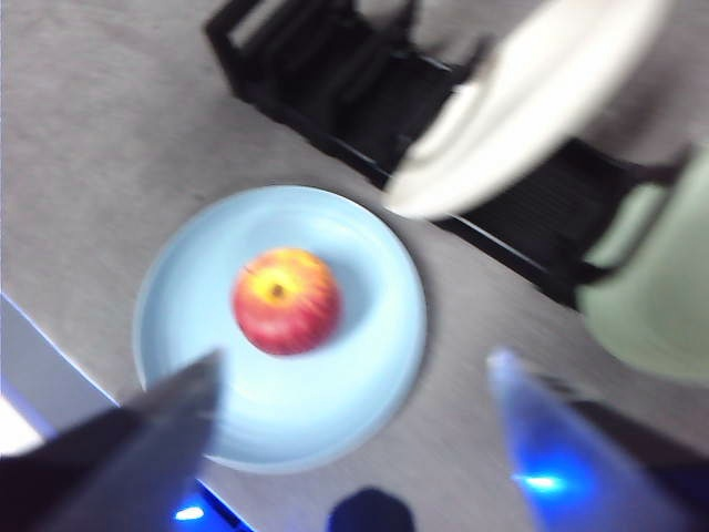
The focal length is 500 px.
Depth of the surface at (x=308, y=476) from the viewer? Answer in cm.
~33.9 centimeters.
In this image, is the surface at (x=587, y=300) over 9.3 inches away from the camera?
Yes.
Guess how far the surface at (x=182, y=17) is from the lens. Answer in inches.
~17.7 inches.
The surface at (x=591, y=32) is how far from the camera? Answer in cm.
~21.7 centimeters.
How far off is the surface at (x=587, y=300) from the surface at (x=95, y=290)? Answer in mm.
~354 millimeters.
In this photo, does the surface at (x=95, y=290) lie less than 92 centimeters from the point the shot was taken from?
Yes.
